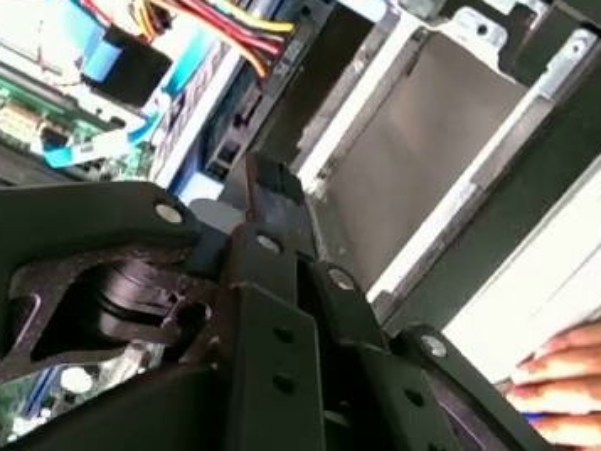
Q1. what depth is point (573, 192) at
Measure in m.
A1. 0.416 meters

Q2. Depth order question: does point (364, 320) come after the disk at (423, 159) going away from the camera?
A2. no

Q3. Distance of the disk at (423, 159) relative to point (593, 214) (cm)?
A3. 18.3 centimeters

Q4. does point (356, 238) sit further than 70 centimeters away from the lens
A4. no

